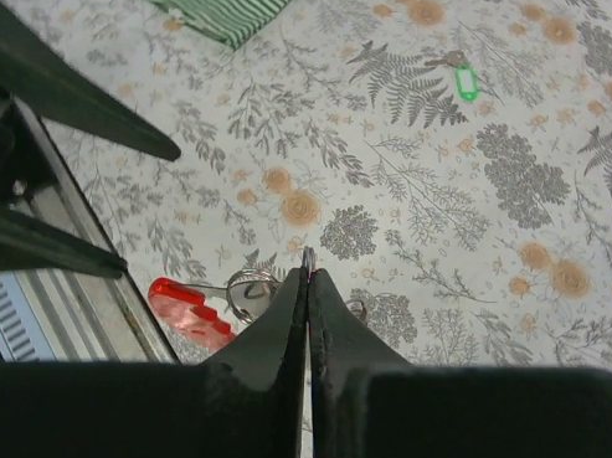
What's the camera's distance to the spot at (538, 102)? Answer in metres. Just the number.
0.569

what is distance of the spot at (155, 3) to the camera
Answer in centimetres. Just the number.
60.0

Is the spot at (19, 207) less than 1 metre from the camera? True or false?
true

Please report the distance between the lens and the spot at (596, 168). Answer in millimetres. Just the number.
542

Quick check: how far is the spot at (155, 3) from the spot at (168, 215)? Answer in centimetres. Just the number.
28.7

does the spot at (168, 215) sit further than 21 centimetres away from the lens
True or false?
true

